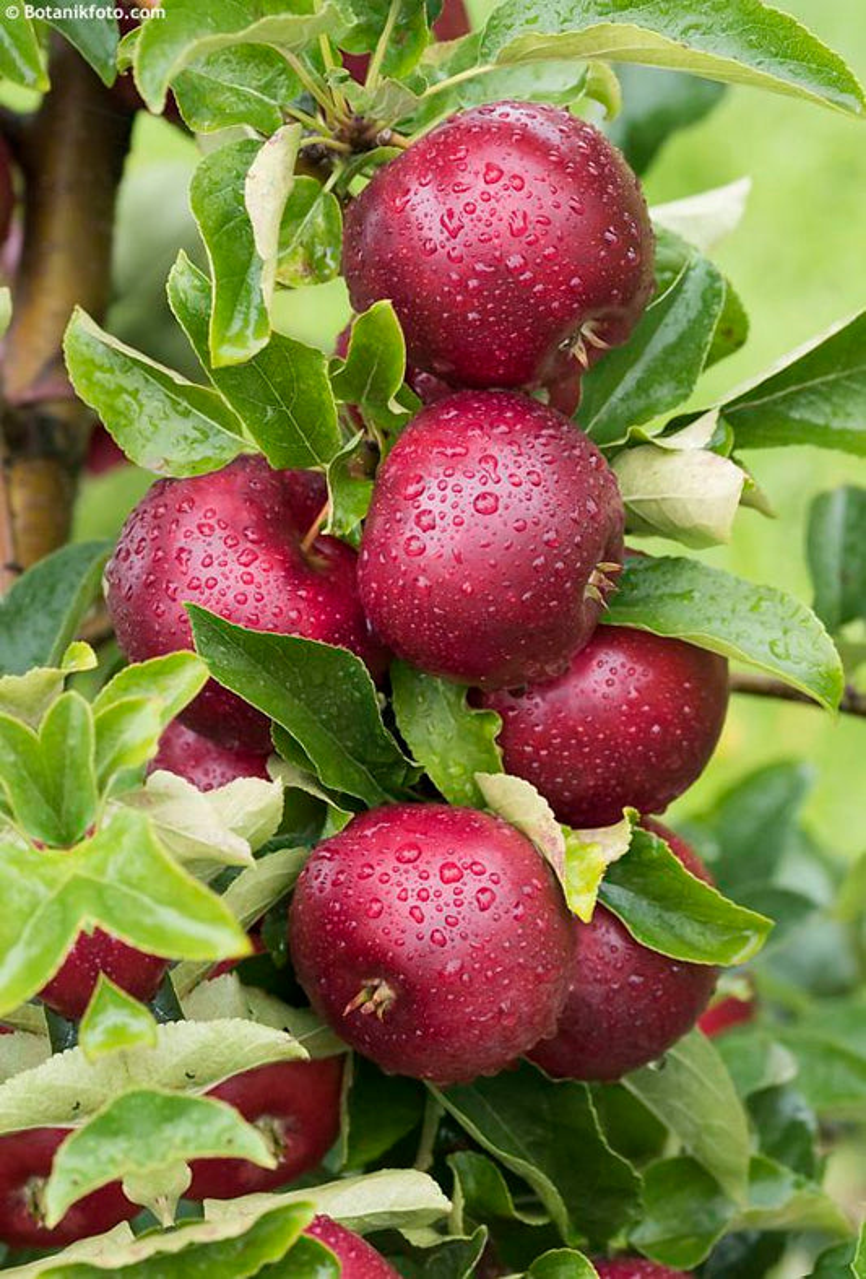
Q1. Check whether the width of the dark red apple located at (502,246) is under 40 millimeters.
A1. no

